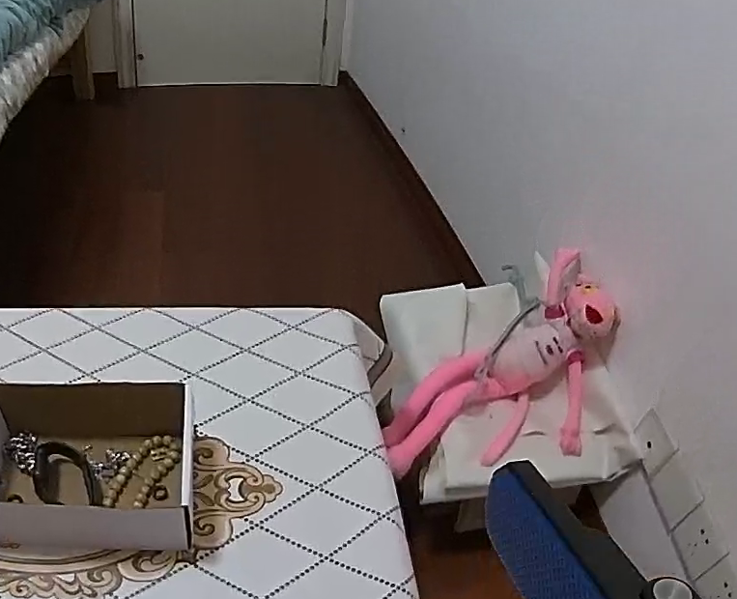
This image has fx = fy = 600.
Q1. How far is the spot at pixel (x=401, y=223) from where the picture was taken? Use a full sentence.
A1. The spot at pixel (x=401, y=223) has a depth from the camera of 169.9 cm.

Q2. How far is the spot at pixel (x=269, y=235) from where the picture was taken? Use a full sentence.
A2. The spot at pixel (x=269, y=235) has a depth from the camera of 155.4 cm.

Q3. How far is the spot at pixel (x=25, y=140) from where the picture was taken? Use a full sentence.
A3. The spot at pixel (x=25, y=140) has a depth from the camera of 178.7 cm.

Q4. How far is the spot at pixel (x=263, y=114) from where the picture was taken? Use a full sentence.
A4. The spot at pixel (x=263, y=114) has a depth from the camera of 217.6 cm.

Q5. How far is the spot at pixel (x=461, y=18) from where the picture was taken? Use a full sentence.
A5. The spot at pixel (x=461, y=18) has a depth from the camera of 134.6 cm.

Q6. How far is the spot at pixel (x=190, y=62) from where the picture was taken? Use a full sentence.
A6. The spot at pixel (x=190, y=62) has a depth from the camera of 225.3 cm.

